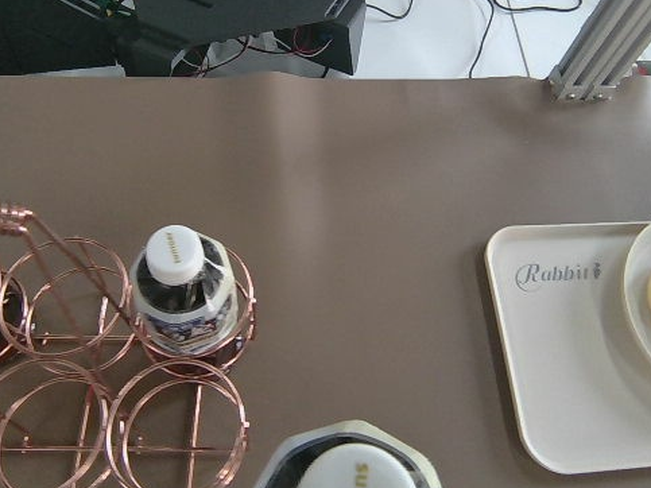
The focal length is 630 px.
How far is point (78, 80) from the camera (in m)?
0.66
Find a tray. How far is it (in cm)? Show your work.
Pixel: (569, 364)
Opposite edges: (591, 224), (638, 466)
Size in pixels = sqrt((638 - 591)**2 + (466 - 224)**2) = 247 px
Actual size ~ 21.9 cm
Depth = focal length * actual size / size in pixels = 630 * 21.9 / 247 = 55.9 cm
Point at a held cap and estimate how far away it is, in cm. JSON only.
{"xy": [347, 487], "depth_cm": 15.3}
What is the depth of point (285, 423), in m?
0.51
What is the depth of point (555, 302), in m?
0.58
